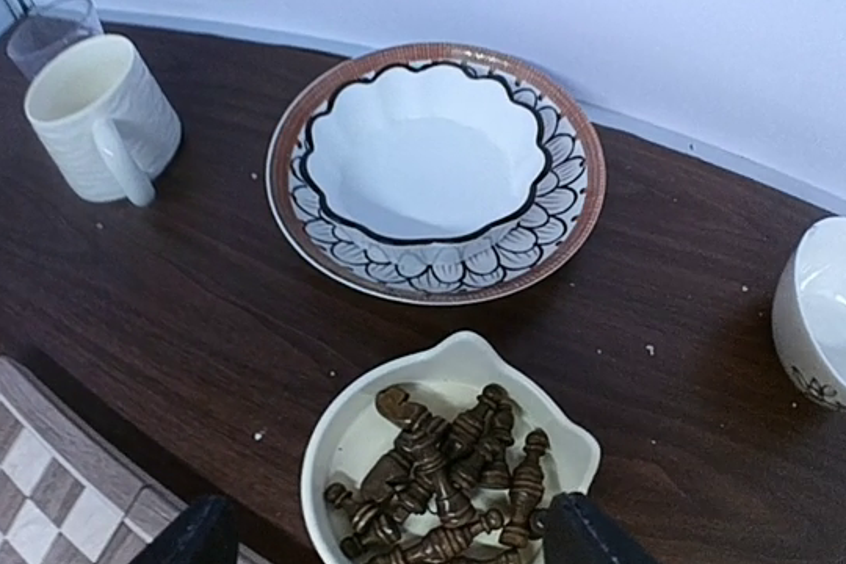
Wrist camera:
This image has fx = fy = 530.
(1) Give the lateral move that would center the gripper on the cream bowl at (824,295). In mm, please. Reply in plain English.
Solution: 273 millimeters right or so.
(2) What about the ribbed white mug, within 580 millimeters of the jaw tips? Answer yes or no.
Solution: yes
(3) What's the forward offset of the patterned dish at (491,262) from the fingertips along the tool axis? In mm, please. Reply in plain English.
Solution: I'd say 207 millimeters.
(4) Do I correct left or right to get aligned with the patterned dish at (491,262)? Reply in plain English.
Solution: Right, that's it.
(5) How far does the hand have to reach forward to get level with the cream bowl at (824,295)? In mm, please. Reply in plain English.
Solution: 154 millimeters from the fingertips.
